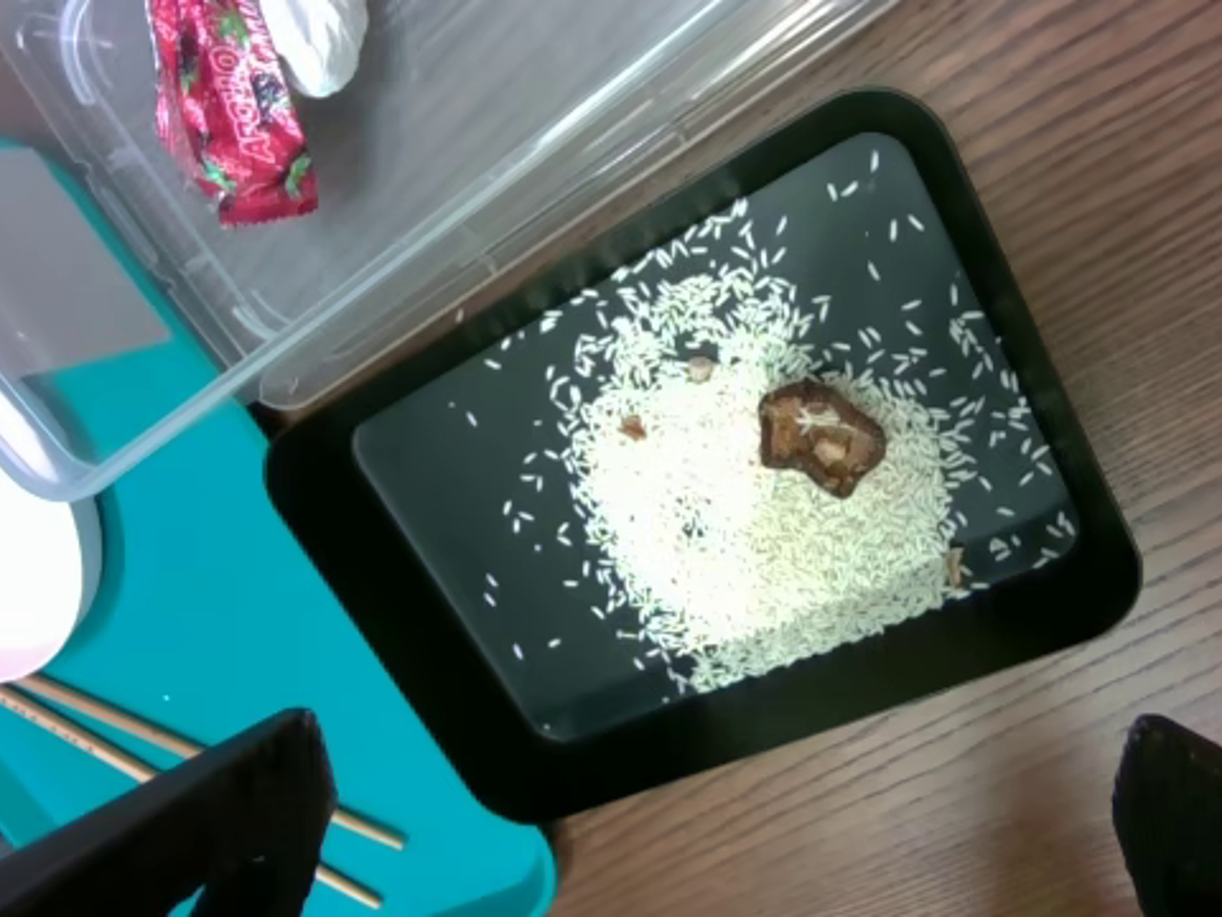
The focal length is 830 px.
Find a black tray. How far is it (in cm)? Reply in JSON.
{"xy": [395, 543], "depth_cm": 34.8}
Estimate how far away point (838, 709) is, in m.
0.31
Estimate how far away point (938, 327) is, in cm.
28.1
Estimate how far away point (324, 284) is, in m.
0.32
